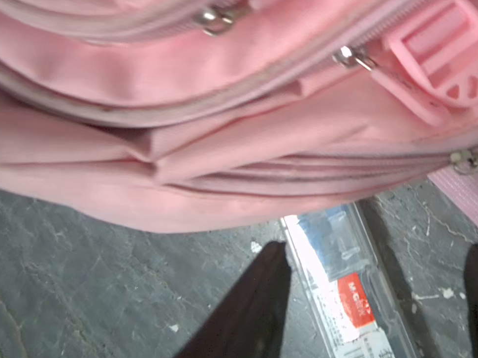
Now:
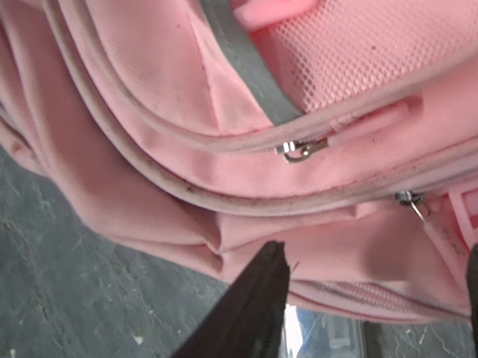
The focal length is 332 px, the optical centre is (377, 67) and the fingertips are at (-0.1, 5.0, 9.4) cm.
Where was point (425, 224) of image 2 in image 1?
[373, 72]
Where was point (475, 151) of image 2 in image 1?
out of view
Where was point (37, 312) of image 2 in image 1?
[75, 337]
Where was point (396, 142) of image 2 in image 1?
[324, 1]
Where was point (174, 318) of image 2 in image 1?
[202, 296]
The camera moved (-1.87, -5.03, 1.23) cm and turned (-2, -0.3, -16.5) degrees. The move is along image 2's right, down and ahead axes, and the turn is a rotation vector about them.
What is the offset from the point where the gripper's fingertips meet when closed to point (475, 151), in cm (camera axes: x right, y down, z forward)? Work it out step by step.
In image 1: out of view, so can't triangulate
Estimated depth ≈ 11.1 cm
Right of the camera ≈ 3.3 cm
Down from the camera ≈ 2.6 cm
From the fingertips = (right, down, depth) − fingertips = (3.3, 2.6, 11.1) − (-0.1, 5.0, 9.4) = (3.4, -2.4, 1.7) cm
Is that point where the fingertips would close? no
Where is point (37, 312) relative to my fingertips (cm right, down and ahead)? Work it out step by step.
In image 1: (75, 337)
Lens distortion: small
With the camera's turn undone = (75, 337) rotated by (2, 0.3, 16.5) degrees = (24, 224)
Parallax in y = 224 − 312 = -88 px
Pixels from centre = 224 − 67 = 157 px
Depth = (focal length × move down − pixels from centre × move ahead) / parallax = (332 × (-5.03) − 157 × 1.23) / (-88) = (-1669.96 − 193.11) / (-88) = -1863.07 / (-88) = 21.2 cm
Right of the camera ≈ -21.7 cm
Down from the camera ≈ 14.8 cm
From the fingertips = (right, down, depth) − fingertips = (-21.7, 14.8, 21.2) − (-0.1, 5.0, 9.4) = (-21.6, 9.8, 11.8) cm
Is that point where the fingertips would close? no
